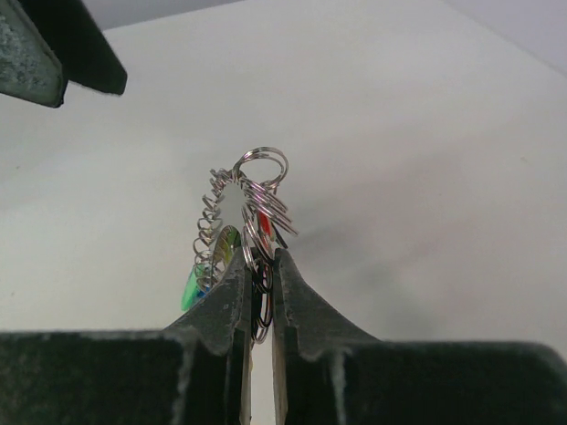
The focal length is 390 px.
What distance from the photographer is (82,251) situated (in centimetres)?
32.7

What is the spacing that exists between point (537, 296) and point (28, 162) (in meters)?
0.482

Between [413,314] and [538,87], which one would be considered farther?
[538,87]

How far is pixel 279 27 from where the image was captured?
565 mm

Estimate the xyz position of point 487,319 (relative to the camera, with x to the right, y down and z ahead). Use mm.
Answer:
(158, 83, 310)

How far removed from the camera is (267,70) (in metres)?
0.500

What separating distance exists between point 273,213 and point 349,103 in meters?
0.355

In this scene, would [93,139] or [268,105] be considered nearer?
[93,139]

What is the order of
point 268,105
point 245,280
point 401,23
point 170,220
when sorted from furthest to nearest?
point 401,23
point 268,105
point 170,220
point 245,280

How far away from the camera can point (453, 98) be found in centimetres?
48.1

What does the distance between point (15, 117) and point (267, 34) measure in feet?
1.110

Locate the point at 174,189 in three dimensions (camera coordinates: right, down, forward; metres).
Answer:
(-0.105, -0.022, 0.373)

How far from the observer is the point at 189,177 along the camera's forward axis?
1.257 feet

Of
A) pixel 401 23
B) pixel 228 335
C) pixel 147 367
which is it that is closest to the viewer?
pixel 147 367

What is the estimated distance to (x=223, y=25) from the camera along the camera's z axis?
1.845 feet

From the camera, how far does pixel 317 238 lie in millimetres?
348

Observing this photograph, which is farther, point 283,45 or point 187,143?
point 283,45

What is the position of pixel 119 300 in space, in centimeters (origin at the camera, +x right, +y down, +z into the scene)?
(-12.9, 6.9, 30.2)

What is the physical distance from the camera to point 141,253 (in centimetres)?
32.8

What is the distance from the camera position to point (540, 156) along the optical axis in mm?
426

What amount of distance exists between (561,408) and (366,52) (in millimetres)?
563

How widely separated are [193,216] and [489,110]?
367 millimetres
